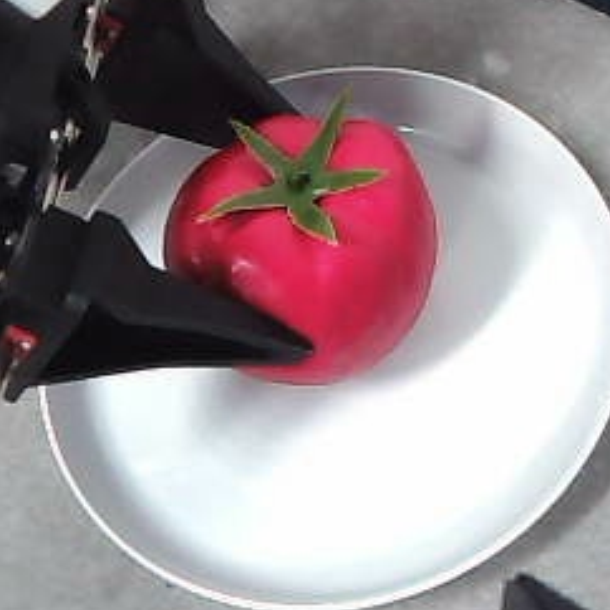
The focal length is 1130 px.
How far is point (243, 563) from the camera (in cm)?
34.2
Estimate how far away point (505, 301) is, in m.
0.350
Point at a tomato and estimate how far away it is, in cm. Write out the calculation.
Pixel: (308, 245)
Edges: (240, 135), (388, 351)
Size in the image = √((388 − 240)² + (351 − 135)²) = 262 px
Real size ≈ 7.4 cm
Distance from the camera = focal length × real size / size in the image = 1130 × 7.4 / 262 = 31.9 cm
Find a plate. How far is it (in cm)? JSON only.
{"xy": [454, 449], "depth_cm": 33.7}
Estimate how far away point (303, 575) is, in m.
0.334
